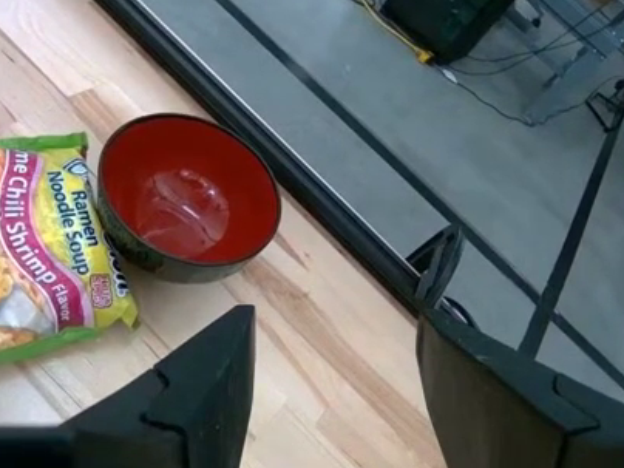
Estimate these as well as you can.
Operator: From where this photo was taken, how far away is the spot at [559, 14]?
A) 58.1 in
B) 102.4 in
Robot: B
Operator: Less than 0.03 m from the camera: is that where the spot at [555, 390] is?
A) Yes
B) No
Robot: B
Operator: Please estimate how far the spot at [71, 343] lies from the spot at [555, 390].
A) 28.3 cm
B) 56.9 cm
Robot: A
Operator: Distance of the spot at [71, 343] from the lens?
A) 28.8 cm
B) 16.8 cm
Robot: A
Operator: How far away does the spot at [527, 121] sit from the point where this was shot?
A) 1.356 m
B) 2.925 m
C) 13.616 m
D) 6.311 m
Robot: B
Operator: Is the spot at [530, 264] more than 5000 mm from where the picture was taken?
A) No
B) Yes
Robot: A
